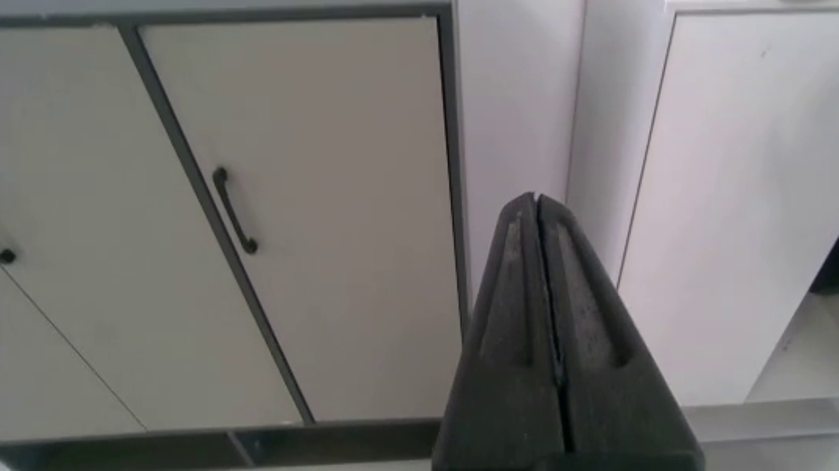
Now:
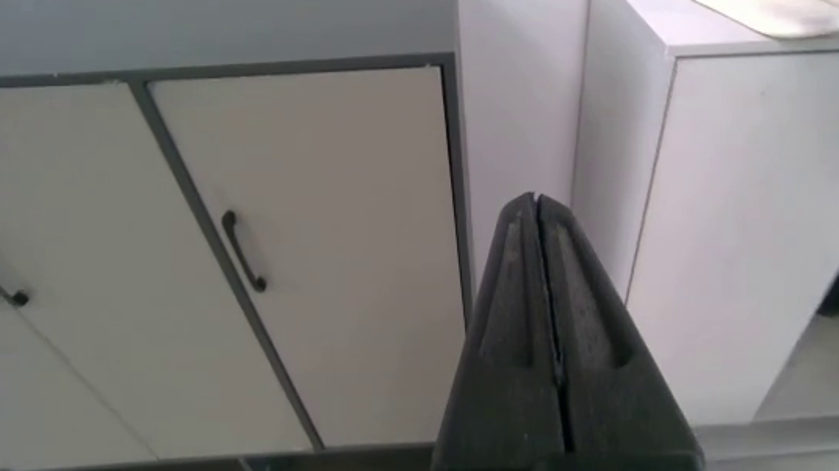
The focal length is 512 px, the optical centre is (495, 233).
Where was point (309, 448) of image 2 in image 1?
[299, 422]
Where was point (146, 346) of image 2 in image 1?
[135, 310]
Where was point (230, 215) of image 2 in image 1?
[222, 171]
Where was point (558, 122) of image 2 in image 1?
[555, 97]
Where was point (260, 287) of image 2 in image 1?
[251, 248]
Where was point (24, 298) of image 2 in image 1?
[11, 256]
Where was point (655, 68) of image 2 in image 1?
[653, 26]
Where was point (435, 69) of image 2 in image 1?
[432, 21]
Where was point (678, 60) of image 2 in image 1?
[677, 16]
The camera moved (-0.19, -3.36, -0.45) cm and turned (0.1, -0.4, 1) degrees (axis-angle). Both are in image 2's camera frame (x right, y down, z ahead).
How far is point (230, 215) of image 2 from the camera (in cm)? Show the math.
Match in image 1: (222, 171)
Lens distortion: small
Corrected for the turn = (222, 171) rotated by (-0.1, 0.4, -1) degrees = (226, 177)
Disparity in y = 177 - 215 = -38 px
Pixels from centre = 177 - 233 = -56 px
Depth = (focal length * move down - pixels from centre * move ahead) / disparity = (512 * (-3.36) - (-56) * (-0.45)) / (-38) = (-1720.32 - 25.2) / (-38) = -1745.52 / (-38) = 45.9 cm
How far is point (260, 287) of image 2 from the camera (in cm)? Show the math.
Match in image 1: (251, 248)
Lens distortion: small
Corrected for the turn = (251, 248) rotated by (-0.1, 0.4, -1) degrees = (256, 253)
Disparity in y = 253 - 287 = -34 px
Pixels from centre = 253 - 233 = 20 px
Depth = (focal length * move down - pixels from centre * move ahead) / disparity = (512 * (-3.36) - 20 * (-0.45)) / (-34) = (-1720.32 - (-9)) / (-34) = -1711.32 / (-34) = 50.3 cm
